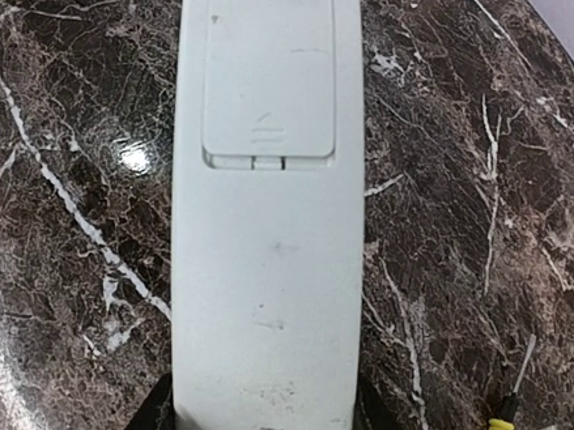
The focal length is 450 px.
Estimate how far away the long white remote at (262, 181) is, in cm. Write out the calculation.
Actual size ≈ 3.4 cm
Edge pixels: (173, 181), (364, 181)
Size in the image = 364 - 173 = 191 px
Distance = focal length · actual size / size in the image = 450 · 3.4 / 191 = 8.0 cm
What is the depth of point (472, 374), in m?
0.263
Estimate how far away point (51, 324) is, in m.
0.231
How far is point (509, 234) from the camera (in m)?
0.308
